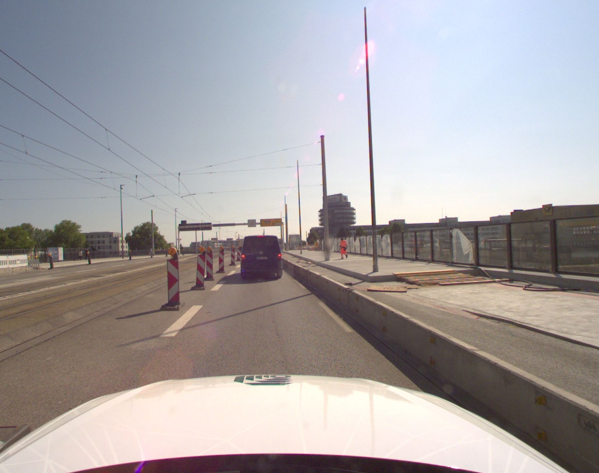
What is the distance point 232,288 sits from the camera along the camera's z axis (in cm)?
1213

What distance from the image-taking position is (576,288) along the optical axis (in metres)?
10.8

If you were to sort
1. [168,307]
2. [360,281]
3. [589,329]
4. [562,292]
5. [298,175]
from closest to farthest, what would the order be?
[589,329] < [168,307] < [562,292] < [360,281] < [298,175]

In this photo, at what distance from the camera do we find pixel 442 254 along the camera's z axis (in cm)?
2858

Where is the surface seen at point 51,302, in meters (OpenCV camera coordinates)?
(-6.50, 1.69, 8.31)

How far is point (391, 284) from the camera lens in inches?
539

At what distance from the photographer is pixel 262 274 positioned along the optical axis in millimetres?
14870

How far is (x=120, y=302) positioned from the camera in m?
8.89

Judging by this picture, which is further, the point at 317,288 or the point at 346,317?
the point at 317,288

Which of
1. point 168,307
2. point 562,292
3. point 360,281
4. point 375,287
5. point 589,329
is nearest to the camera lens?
point 589,329

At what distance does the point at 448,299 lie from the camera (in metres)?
10.2

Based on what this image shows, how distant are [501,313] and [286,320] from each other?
482 cm

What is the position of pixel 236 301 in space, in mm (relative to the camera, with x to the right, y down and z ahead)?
(-1771, 1734, 9247)

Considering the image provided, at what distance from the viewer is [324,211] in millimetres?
27549

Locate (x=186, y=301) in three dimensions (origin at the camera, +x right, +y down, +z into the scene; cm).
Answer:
(-307, 171, 897)

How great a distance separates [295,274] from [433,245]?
858 centimetres

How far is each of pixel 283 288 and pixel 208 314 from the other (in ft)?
15.7

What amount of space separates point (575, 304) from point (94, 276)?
18.2 meters

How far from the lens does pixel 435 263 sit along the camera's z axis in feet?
63.5

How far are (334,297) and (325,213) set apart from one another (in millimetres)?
18765

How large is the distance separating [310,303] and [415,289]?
4.79 meters

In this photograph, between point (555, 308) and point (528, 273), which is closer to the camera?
point (555, 308)

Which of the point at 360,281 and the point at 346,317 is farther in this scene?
the point at 360,281
